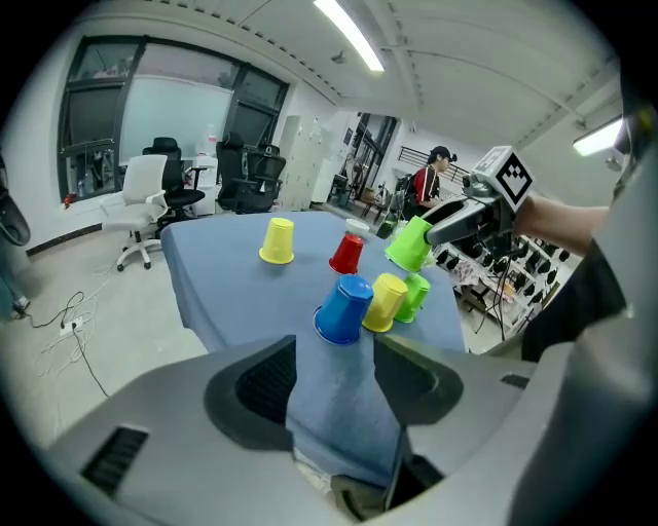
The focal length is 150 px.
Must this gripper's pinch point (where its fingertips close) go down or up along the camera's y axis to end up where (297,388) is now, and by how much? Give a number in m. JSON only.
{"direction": "down", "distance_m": 0.078}

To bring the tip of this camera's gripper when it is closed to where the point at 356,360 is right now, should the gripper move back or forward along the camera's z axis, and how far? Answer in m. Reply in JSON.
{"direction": "forward", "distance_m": 0.072}

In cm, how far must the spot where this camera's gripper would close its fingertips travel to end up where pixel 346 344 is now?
10.8

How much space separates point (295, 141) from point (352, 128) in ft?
8.058

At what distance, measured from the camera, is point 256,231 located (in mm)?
391

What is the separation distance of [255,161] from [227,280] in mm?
2178

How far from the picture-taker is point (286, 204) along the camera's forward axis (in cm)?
296.6

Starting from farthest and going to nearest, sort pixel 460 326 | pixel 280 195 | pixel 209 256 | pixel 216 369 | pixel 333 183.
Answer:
1. pixel 333 183
2. pixel 280 195
3. pixel 460 326
4. pixel 209 256
5. pixel 216 369

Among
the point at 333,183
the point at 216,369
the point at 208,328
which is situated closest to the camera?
the point at 216,369

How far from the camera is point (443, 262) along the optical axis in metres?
2.183

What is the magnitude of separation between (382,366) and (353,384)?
11.1 centimetres

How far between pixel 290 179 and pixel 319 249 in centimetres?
287.4

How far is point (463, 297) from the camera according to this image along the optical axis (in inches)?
66.48

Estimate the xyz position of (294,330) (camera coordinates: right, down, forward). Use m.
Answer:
(-0.051, 0.091, 0.194)

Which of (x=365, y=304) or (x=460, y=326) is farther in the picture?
(x=460, y=326)

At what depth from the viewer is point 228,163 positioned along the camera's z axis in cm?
128.5

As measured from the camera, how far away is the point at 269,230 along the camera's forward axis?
286 millimetres

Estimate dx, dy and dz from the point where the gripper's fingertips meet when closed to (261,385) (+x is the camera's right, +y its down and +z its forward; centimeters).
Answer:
(-4.0, 0.3, -5.4)

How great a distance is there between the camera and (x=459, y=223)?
0.175 meters

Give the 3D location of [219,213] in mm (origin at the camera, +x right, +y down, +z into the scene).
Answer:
(-1803, -782, 2091)

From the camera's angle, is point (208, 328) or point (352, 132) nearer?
point (208, 328)

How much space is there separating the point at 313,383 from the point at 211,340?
5.13 inches

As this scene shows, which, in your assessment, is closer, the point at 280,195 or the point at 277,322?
the point at 277,322

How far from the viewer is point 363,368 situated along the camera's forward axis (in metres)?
0.174

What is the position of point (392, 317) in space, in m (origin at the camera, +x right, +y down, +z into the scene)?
(0.096, 0.090, 0.234)

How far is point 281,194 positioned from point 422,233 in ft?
9.926

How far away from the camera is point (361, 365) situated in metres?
0.177
